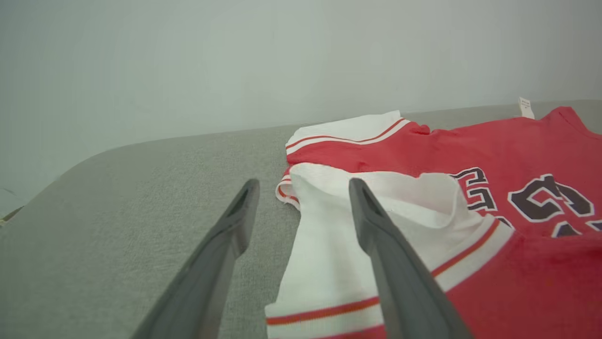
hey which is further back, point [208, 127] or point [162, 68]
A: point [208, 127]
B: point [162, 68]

A: point [208, 127]

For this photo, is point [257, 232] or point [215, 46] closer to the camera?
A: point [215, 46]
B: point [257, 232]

B: point [257, 232]

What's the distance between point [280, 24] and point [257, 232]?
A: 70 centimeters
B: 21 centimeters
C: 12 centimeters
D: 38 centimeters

D: 38 centimeters

